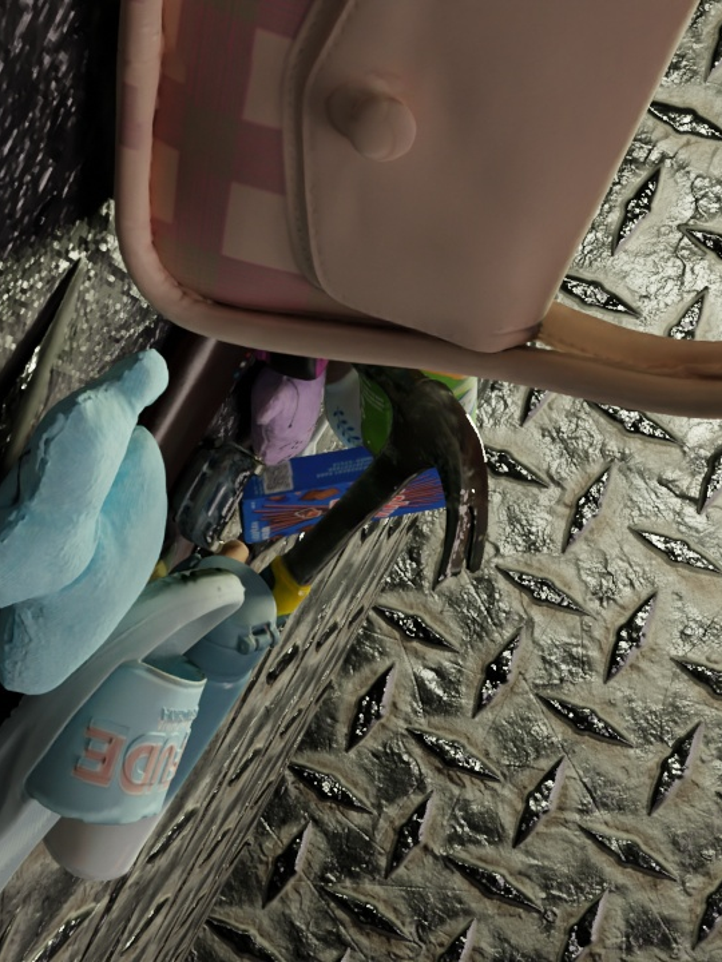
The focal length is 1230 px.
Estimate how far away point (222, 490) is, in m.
0.65
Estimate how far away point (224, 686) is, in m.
0.66
